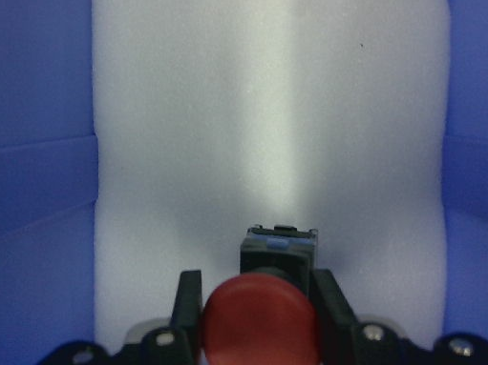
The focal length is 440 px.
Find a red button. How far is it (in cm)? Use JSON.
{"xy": [260, 319], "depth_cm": 13.7}
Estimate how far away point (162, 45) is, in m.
0.221
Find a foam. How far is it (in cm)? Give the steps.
Position in the image: (270, 41)
Endpoints: (95, 128), (442, 128)
Size in the image = 442 - 95 = 347 px
Actual size ≈ 16.9 cm
Depth = focal length * actual size / size in the image = 440 * 16.9 / 347 = 21.4 cm
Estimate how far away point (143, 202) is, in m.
0.225
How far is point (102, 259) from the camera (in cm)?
22.7
